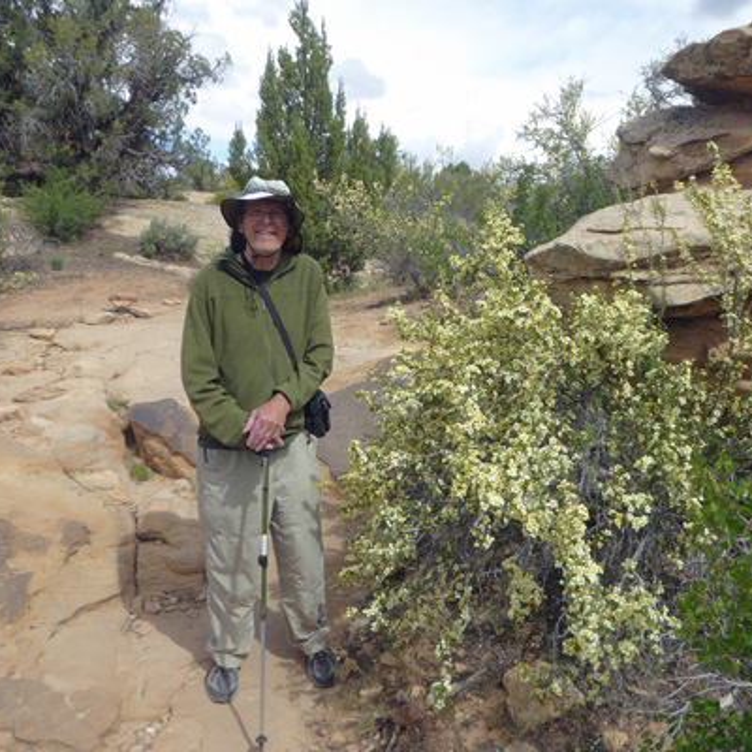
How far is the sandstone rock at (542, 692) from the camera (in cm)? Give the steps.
Edge pixels: (510, 717), (572, 682)
Actual span ≈ 29.7 cm
Span in the image = √((572 - 510)² + (717 - 682)²) = 71 px
Focal length ≈ 630 px
Depth = focal length · actual span / span in the image = 630 · 29.7 / 71 = 263.5 cm
